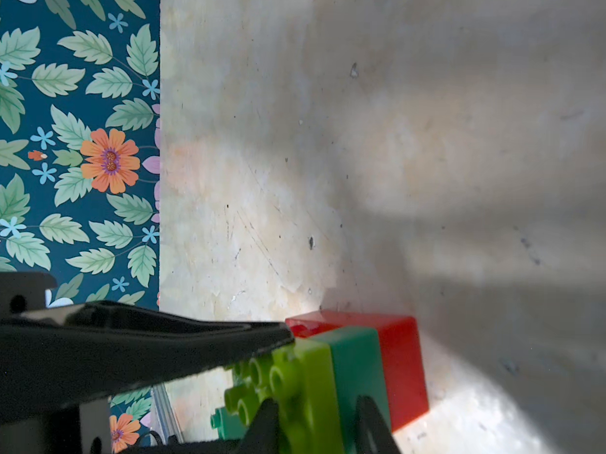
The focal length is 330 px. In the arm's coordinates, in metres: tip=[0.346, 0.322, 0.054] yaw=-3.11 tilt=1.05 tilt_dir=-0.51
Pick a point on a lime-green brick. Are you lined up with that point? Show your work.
Lime-green brick: pixel (307, 416)
Where the gripper would land, going straight down: (311, 415)
Gap right in the picture ≈ 0.004 m
Gap up in the picture ≈ 0.003 m
Picture right, in the arm's axes = (cos(yaw), sin(yaw)) = (cos(-3.11), sin(-3.11)) = (-1.000, -0.032)
Picture up, in the arm's axes = (-sin(yaw), cos(yaw)) = (0.032, -1.000)
Move = gap right × picture right + gap up × picture up = 0.004 × (-1.000, -0.032) + 0.003 × (0.032, -1.000) = (-0.004, -0.003) m
Goal = tip + move = (0.346, 0.322) + (-0.004, -0.003) = (0.342, 0.319) m
Distance to move = √((-0.004)² + (-0.003)²) = 0.005 m
Lined up (within 0.02 m)? 0.005 < 0.02, so yes
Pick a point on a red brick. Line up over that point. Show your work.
Red brick: pixel (401, 349)
Where the gripper would land, going straight down: (311, 415)
Gap right in the picture ≈ 0.004 m
Gap up in the picture ≈ 0.013 m
Picture right, in the arm's axes = (cos(yaw), sin(yaw)) = (cos(-3.11), sin(-3.11)) = (-1.000, -0.032)
Picture up, in the arm's axes = (-sin(yaw), cos(yaw)) = (0.032, -1.000)
Move = gap right × picture right + gap up × picture up = 0.004 × (-1.000, -0.032) + 0.013 × (0.032, -1.000) = (-0.004, -0.013) m
Goal = tip + move = (0.346, 0.322) + (-0.004, -0.013) = (0.342, 0.309) m
Distance to move = √((-0.004)² + (-0.013)²) = 0.014 m
Lined up to begin with (within 0.02 m)? 0.014 < 0.02, so yes
